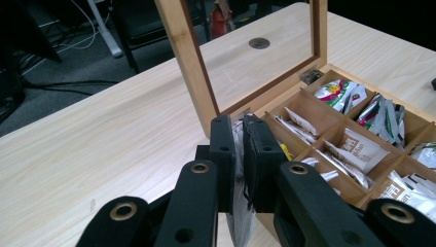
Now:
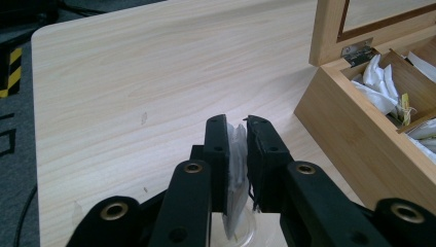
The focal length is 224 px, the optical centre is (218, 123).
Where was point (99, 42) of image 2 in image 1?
[50, 142]
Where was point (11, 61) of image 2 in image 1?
out of view
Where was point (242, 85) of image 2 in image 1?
[172, 155]
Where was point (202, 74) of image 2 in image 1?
[139, 152]
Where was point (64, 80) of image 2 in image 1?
[21, 186]
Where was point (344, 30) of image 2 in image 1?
[222, 111]
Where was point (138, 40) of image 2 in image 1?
[84, 132]
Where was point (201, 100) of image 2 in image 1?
[139, 176]
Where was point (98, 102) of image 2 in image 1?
[52, 199]
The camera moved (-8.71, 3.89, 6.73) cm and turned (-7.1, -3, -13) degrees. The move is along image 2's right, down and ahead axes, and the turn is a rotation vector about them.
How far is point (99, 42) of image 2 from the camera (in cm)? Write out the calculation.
Same point in image 1: (50, 142)
Lens distortion: small
Without the rotation = (50, 142) rotated by (7.1, 3, 13) degrees = (70, 78)
Disparity in y = 78 - 42 = 36 px
Pixels from centre = 78 - 123 = -45 px
Depth = (focal length · move down - pixels from centre · move ahead) / disparity = (224 · 3.89 - (-45) · 6.73) / 36 = (871.36 - (-302.85)) / 36 = 1174.21 / 36 = 32.6 cm
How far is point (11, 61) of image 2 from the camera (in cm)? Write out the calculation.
Same point in image 1: out of view, so can't triangulate
Depth ≈ 116.1 cm
